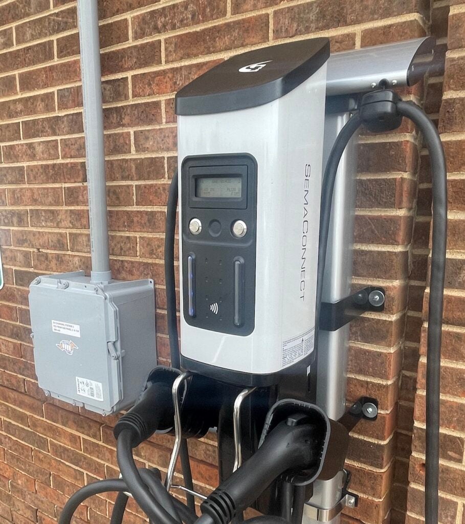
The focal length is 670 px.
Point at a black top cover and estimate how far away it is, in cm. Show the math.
Position in the image: (252, 78)
Edges: (175, 107), (328, 49)
Apparent span = sqrt((328 - 175)^2 + (107 - 49)^2) = 164 px
Physical span: about 24.6 cm
Distance = focal length * physical span / apparent span = 670 * 24.6 / 164 = 100.5 cm
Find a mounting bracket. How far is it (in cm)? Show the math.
Position in the image: (351, 307)
Edges: (319, 322), (385, 291)
Apparent span = sqrt((385 - 319)^2 + (322 - 291)^2) = 73 px
Physical span: about 13.1 cm
Distance = focal length * physical span / apparent span = 670 * 13.1 / 73 = 120.2 cm
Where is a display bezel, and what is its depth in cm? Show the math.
Position in the image: (218, 174)
Edges: (189, 186), (247, 188)
Apparent span = sqrt((247 - 189)^2 + (188 - 186)^2) = 58 px
Physical span: about 8.8 cm
Distance = focal length * physical span / apparent span = 670 * 8.8 / 58 = 101.7 cm
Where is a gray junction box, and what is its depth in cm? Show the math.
Position in the image: (93, 339)
Edges: (65, 273), (121, 408)
Apparent span = sqrt((121 - 65)^2 + (408 - 273)^2) = 146 px
Physical span: about 32.0 cm
Distance = focal length * physical span / apparent span = 670 * 32.0 / 146 = 146.8 cm
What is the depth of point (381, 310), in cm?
123.3
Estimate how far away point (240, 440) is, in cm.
105.1
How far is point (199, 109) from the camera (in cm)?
101.8
